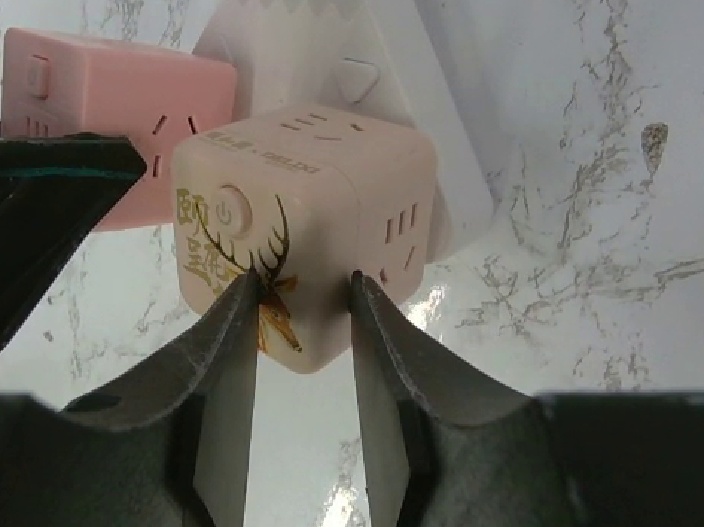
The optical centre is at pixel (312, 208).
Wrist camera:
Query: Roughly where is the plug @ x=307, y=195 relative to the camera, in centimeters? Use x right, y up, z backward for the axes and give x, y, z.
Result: -0.1, 0.3, -13.3
